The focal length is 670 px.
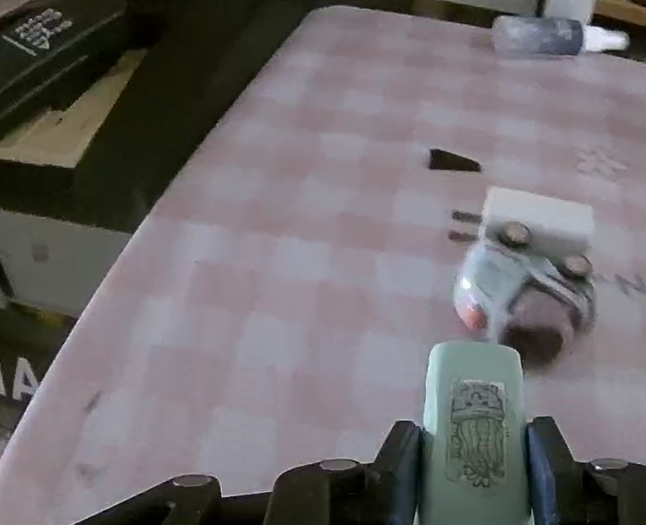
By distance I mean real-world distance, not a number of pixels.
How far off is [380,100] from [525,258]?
0.690ft

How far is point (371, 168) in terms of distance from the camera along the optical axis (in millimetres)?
394

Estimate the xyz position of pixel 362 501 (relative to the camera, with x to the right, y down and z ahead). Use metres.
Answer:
(0.005, 0.037, 0.101)

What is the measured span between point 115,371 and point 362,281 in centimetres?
12.6

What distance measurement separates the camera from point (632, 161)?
40.9 centimetres

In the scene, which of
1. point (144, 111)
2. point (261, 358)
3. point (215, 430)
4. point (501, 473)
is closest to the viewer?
point (501, 473)

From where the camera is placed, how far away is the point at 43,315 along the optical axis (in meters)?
1.174

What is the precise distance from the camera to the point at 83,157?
387 millimetres

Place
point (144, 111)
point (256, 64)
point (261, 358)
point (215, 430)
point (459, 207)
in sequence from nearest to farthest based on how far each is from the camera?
1. point (215, 430)
2. point (261, 358)
3. point (459, 207)
4. point (144, 111)
5. point (256, 64)

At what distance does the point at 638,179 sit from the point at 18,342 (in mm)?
743

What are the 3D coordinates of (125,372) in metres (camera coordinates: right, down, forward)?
(-0.089, 0.047, 0.286)

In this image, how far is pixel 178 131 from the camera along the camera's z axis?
39.7 cm

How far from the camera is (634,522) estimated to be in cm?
7.7

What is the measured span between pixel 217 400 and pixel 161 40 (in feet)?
0.903

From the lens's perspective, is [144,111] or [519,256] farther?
[144,111]

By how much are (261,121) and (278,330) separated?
177 millimetres

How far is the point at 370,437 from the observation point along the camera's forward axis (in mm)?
263

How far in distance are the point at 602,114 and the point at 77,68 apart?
1.217 feet

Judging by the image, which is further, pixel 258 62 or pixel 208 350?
pixel 258 62

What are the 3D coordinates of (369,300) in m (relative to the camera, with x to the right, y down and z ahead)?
(0.022, 0.018, 0.318)

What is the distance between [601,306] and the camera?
313 mm

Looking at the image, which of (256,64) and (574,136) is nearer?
(574,136)

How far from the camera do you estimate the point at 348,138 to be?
1.368ft
